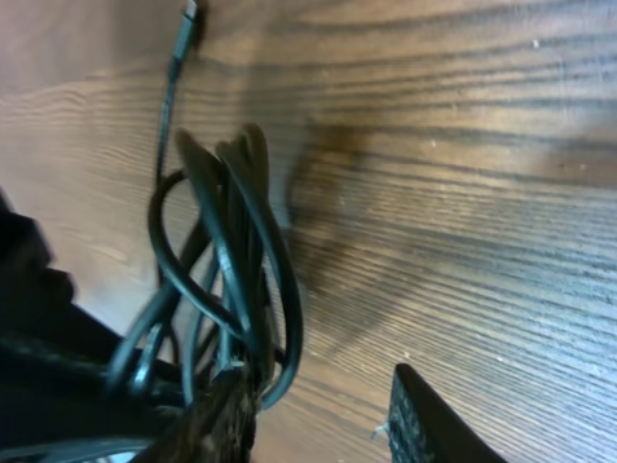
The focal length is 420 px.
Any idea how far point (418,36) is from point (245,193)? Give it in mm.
About 66mm
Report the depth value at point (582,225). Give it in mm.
About 103mm
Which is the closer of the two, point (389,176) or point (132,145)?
Point (389,176)
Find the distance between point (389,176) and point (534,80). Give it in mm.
About 55mm
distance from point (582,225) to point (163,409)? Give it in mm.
About 129mm
